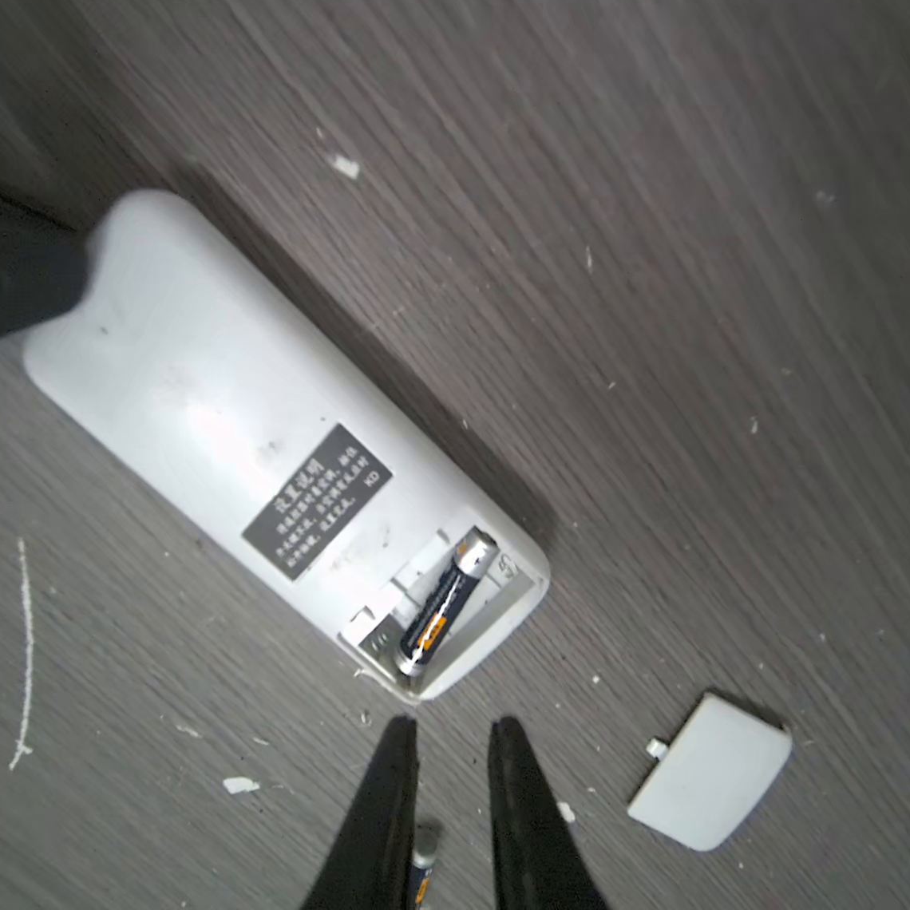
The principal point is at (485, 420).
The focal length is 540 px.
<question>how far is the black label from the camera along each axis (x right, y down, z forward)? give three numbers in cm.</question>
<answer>(-2.8, 0.9, 12.8)</answer>
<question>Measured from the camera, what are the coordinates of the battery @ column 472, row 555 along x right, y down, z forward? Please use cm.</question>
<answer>(0.3, 2.8, 13.6)</answer>
